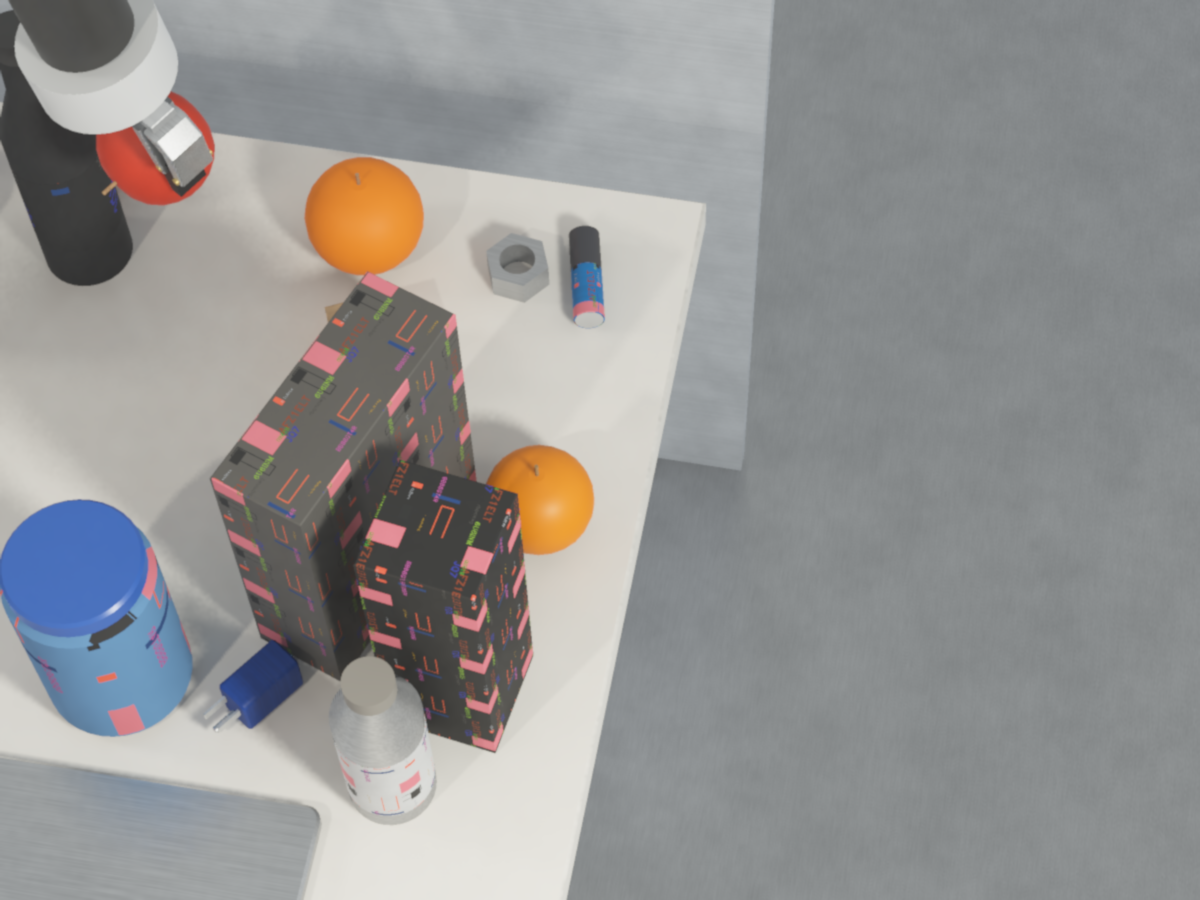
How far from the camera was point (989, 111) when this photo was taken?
8.906ft

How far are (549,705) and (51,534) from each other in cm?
31.8

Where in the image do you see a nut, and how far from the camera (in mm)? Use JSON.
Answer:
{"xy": [518, 253], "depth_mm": 1628}

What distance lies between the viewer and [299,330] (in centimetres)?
161.2

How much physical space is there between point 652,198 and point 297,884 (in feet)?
1.779

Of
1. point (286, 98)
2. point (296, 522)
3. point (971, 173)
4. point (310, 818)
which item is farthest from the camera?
point (971, 173)

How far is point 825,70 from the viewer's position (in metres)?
2.748

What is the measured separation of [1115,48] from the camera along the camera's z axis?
2.757 metres

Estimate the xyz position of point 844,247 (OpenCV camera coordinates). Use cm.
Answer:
(26.7, -22.1, 262.4)

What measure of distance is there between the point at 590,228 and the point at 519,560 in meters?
0.339

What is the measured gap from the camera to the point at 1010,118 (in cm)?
270.9

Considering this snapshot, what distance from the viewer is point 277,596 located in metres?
1.417

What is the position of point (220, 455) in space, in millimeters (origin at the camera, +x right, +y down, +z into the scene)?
(-247, 4, 1564)

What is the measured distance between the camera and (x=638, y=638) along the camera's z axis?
2.391 m

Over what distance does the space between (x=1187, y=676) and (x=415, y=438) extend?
3.925 ft

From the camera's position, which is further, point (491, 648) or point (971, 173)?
point (971, 173)

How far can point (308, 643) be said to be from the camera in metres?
1.455

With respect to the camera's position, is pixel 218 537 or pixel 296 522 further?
pixel 218 537
